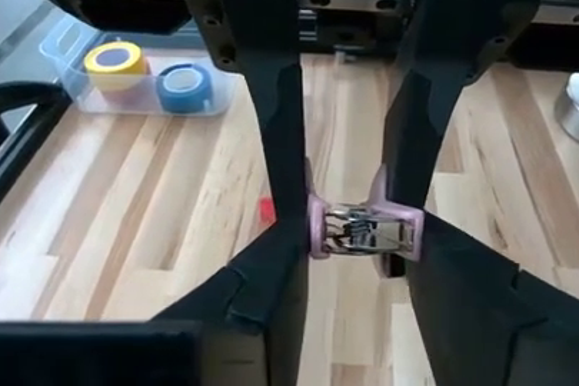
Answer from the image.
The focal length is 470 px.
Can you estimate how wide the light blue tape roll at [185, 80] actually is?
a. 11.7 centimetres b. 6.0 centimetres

b

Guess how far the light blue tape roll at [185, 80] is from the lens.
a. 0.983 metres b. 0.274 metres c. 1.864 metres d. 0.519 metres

d

